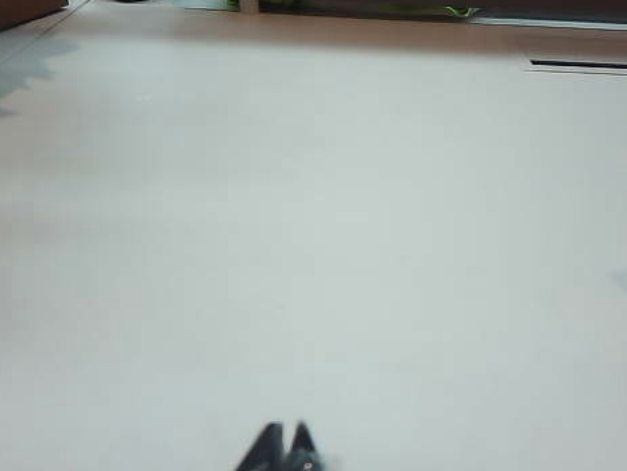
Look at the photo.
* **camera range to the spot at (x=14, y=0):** 66.7 centimetres
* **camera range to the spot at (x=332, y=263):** 36.0 centimetres
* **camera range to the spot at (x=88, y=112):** 51.6 centimetres
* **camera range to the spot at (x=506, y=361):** 29.9 centimetres
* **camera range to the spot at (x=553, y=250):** 37.1 centimetres
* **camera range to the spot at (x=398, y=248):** 37.1 centimetres
